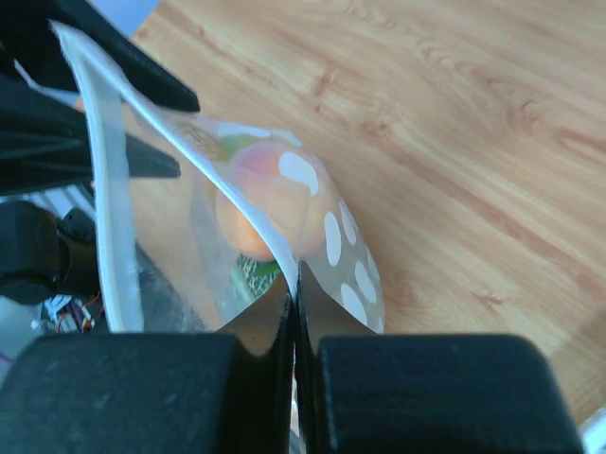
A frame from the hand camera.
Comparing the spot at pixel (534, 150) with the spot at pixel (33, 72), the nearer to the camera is the spot at pixel (33, 72).
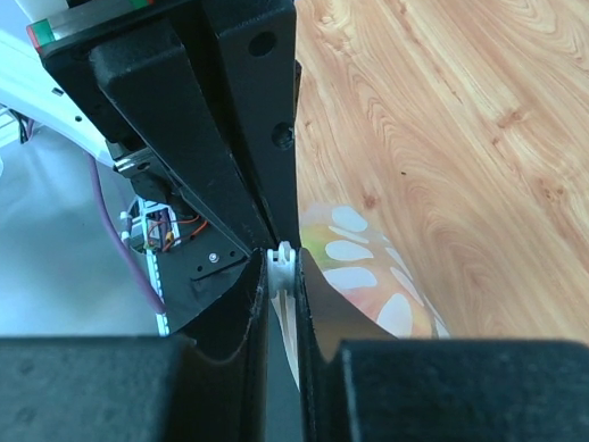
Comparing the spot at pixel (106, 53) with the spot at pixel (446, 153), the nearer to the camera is the spot at pixel (106, 53).
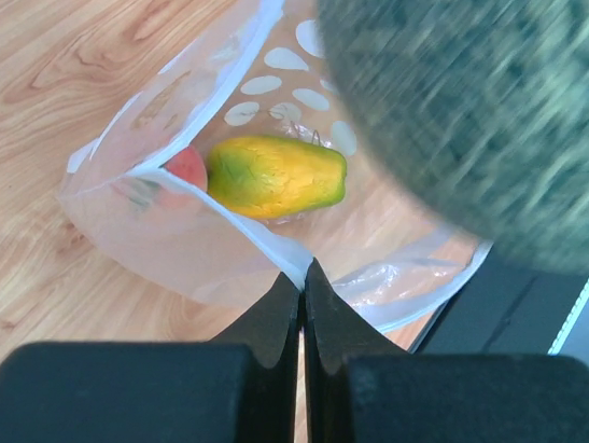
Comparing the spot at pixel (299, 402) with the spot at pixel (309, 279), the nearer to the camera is the spot at pixel (299, 402).
